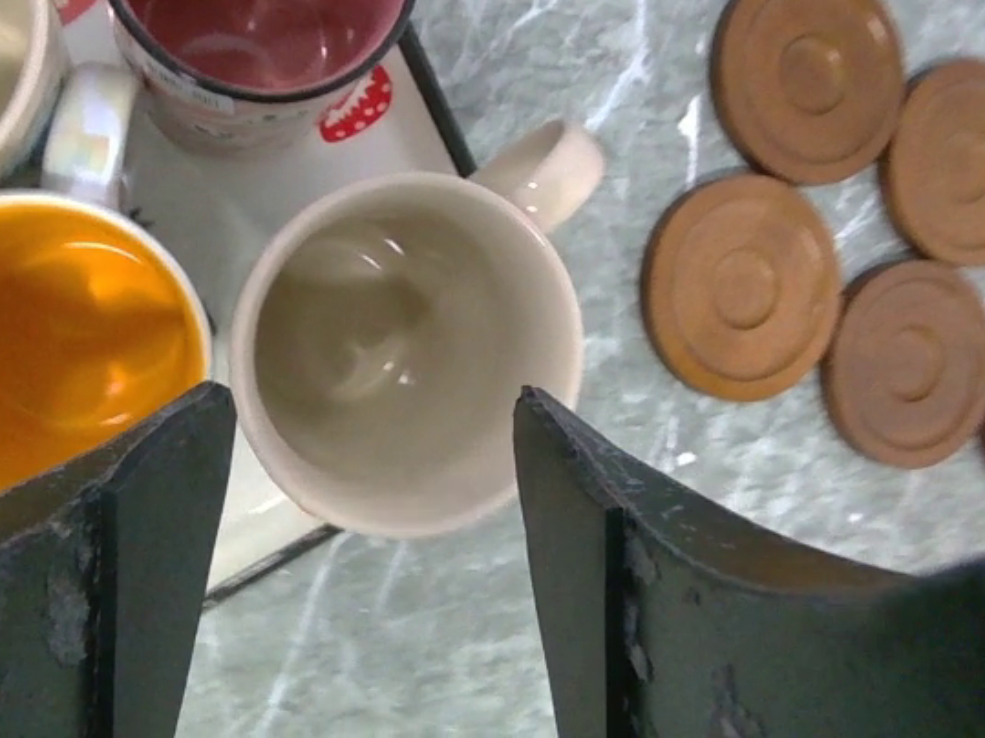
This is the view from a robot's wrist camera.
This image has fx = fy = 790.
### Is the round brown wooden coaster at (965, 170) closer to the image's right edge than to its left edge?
Yes

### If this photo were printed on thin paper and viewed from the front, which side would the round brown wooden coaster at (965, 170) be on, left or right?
Right

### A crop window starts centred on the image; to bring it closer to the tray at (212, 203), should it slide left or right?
Left

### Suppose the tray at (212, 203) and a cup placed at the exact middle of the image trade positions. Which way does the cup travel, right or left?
Left

